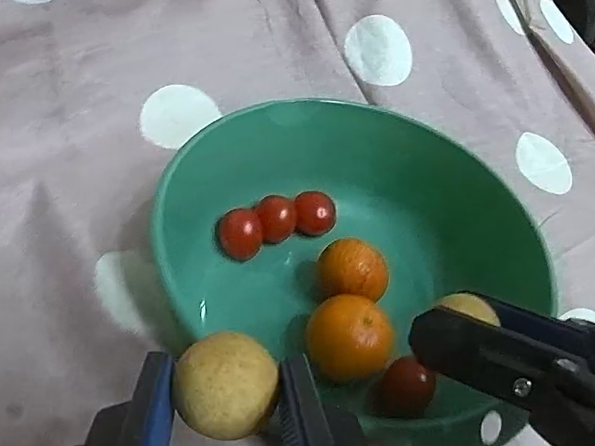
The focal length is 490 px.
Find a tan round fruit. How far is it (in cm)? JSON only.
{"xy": [227, 397], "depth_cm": 10.3}
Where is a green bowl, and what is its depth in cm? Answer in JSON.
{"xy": [486, 204], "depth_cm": 26.5}
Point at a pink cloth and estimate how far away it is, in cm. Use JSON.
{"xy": [40, 61], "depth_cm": 32.3}
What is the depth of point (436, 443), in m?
0.159
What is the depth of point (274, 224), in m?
0.298
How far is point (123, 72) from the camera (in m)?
0.372
